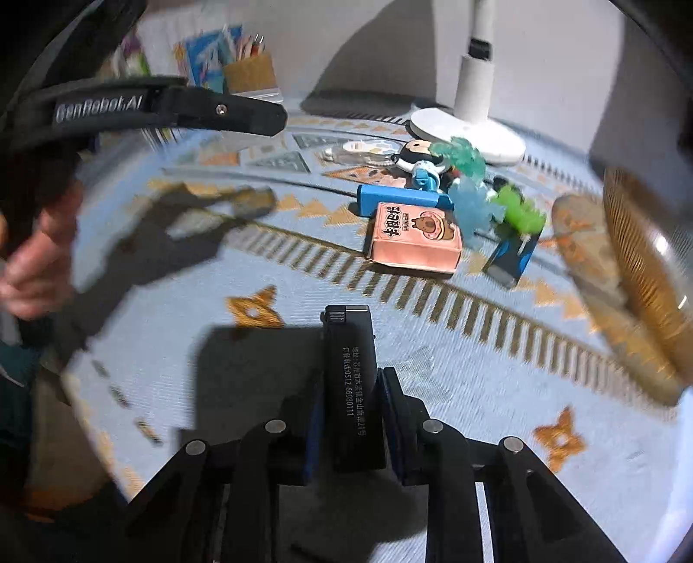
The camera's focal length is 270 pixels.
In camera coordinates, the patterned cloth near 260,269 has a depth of 17.6 cm.
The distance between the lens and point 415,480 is 6.3 cm.
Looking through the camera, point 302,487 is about 10.6 cm away.
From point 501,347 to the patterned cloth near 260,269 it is 16.3 cm.
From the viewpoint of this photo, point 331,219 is 19.7 cm away.
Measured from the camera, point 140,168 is 33.5 cm away.
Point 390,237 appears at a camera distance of 15.8 cm.
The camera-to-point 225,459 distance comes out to 6.2 cm.
